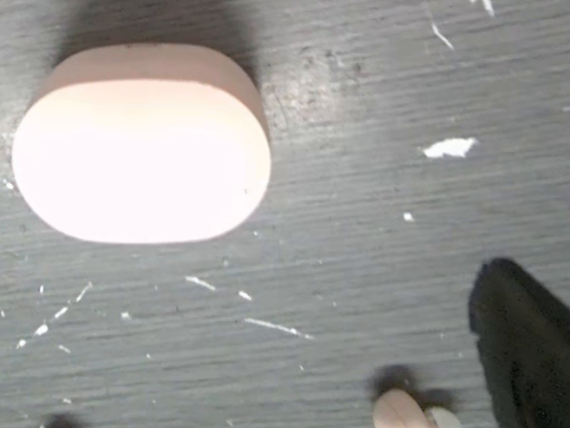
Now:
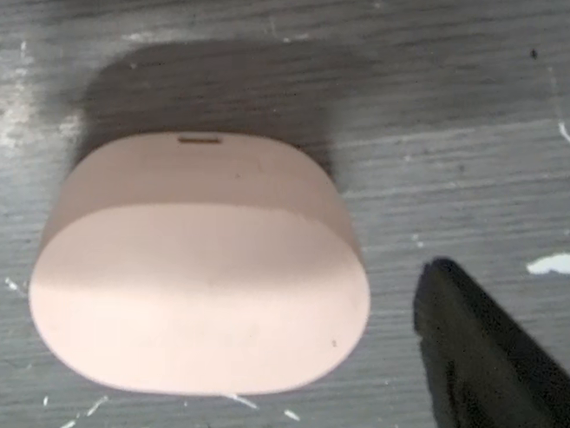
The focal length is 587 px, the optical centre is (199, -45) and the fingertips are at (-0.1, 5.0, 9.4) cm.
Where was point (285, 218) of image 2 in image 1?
[199, 88]
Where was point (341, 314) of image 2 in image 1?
[251, 170]
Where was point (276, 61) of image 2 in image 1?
out of view
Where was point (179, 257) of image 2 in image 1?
[119, 120]
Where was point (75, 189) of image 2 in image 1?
[44, 88]
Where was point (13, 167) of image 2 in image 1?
[3, 84]
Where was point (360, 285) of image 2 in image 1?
[263, 146]
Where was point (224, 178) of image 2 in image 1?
[155, 64]
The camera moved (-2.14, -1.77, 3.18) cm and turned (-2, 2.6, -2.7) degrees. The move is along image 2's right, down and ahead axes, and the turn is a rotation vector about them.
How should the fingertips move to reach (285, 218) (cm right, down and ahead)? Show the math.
In image 1: (199, 88)
Lens distortion: small
With the camera's turn undone = (199, 88) rotated by (2, -2.6, 2.7) degrees = (167, 66)
Parallax in y = 66 - 218 = -152 px
Pixels from centre = 66 - (-45) = 111 px
Depth = (focal length × move down - pixels from centre × move ahead) / parallax = (587 × (-1.77) - 111 × 3.18) / (-152) = (-1038.99 - 352.98) / (-152) = -1391.97 / (-152) = 9.2 cm
Right of the camera ≈ 1.4 cm
Down from the camera ≈ 3.8 cm
Offset = (right, down, depth) - fingertips = (1.4, 3.8, 9.2) - (-0.1, 5.0, 9.4) = (1.5, -1.2, -0.2) cm
Between the fingers? maybe
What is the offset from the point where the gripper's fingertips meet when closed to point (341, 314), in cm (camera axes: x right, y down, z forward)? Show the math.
In image 1: (251, 170)
Lens distortion: small
With the camera's turn undone = (251, 170) rotated by (2, -2.6, 2.7) degrees = (214, 148)
Parallax in y = 148 - 314 = -166 px
Pixels from centre = 148 - (-45) = 193 px
Depth = (focal length × move down - pixels from centre × move ahead) / parallax = (587 × (-1.77) - 193 × 3.18) / (-166) = (-1038.99 - 613.74) / (-166) = -1652.73 / (-166) = 10.0 cm
Right of the camera ≈ 2.4 cm
Down from the camera ≈ 5.7 cm
Offset = (right, down, depth) - fingertips = (2.4, 5.7, 10.0) - (-0.1, 5.0, 9.4) = (2.5, 0.7, 0.6) cm
Between the fingers? maybe
